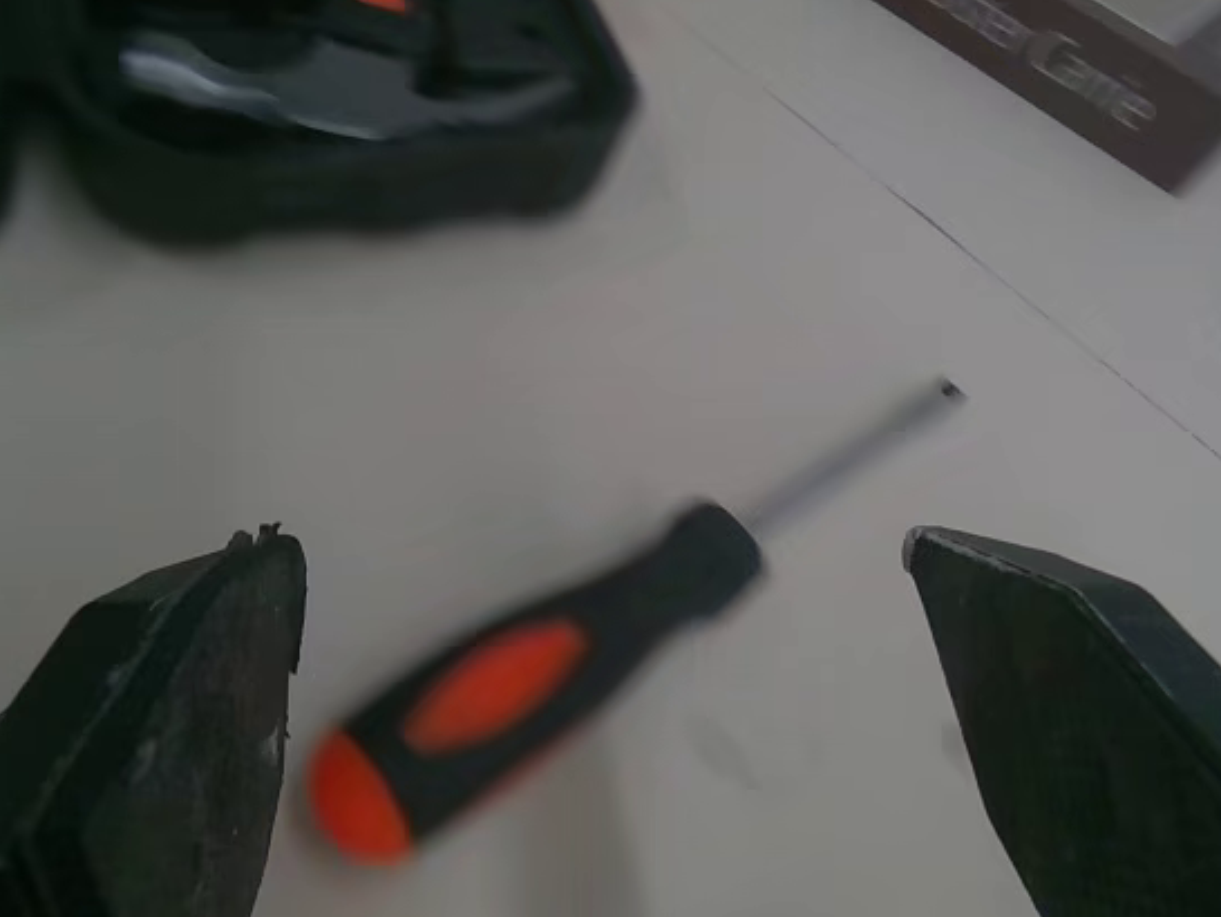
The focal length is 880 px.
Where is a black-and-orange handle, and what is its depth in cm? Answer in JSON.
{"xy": [461, 725], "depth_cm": 13.1}
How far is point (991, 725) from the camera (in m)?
0.083
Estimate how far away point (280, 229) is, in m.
0.211
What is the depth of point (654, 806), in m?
0.151
